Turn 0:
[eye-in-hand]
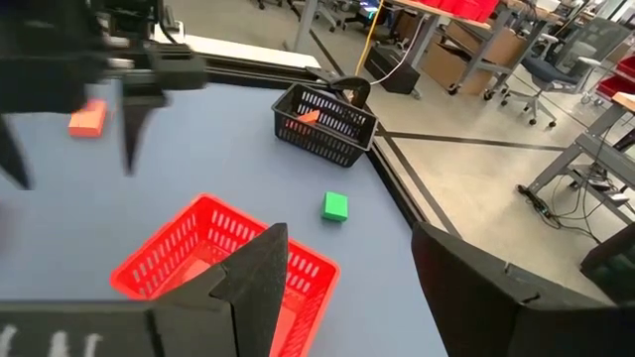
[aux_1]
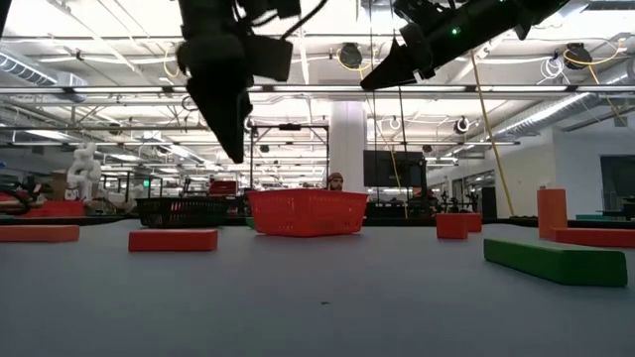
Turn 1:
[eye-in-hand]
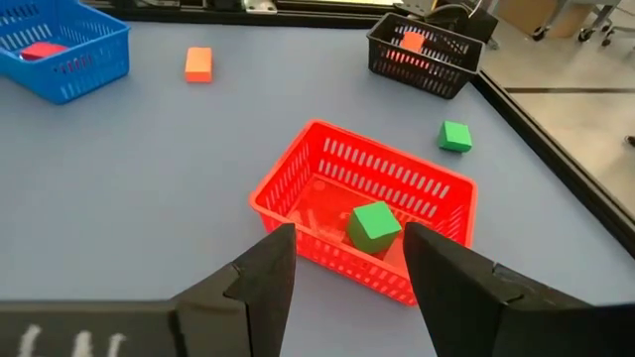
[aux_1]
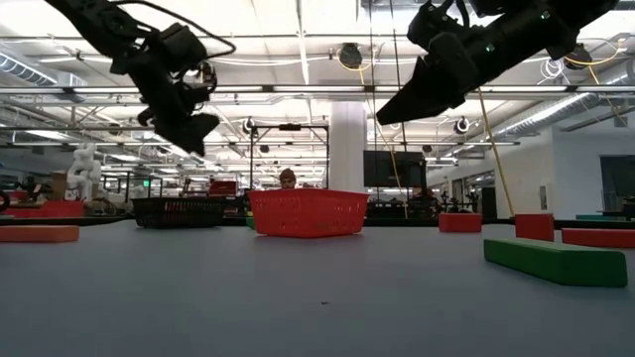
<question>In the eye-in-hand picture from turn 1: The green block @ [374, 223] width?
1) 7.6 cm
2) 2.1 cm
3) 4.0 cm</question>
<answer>3) 4.0 cm</answer>
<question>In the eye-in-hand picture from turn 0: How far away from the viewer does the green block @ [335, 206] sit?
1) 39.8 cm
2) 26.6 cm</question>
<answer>1) 39.8 cm</answer>
